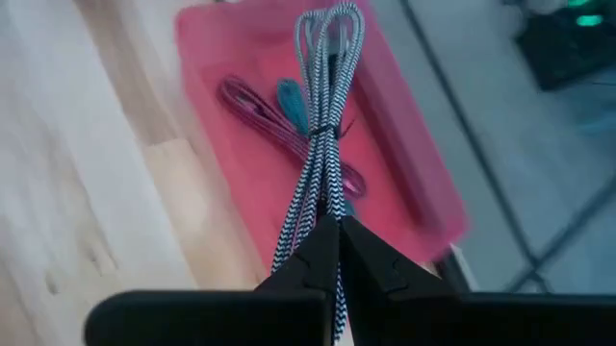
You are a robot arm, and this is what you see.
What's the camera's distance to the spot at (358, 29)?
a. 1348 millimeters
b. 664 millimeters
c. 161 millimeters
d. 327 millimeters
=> c
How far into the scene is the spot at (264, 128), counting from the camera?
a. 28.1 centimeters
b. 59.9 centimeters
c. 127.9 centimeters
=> a
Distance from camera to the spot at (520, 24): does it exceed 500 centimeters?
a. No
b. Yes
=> a
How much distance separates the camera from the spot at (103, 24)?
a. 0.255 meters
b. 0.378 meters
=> a
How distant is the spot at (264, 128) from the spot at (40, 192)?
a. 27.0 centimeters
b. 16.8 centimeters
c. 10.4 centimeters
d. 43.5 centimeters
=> b
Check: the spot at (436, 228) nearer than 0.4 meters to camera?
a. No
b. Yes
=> b
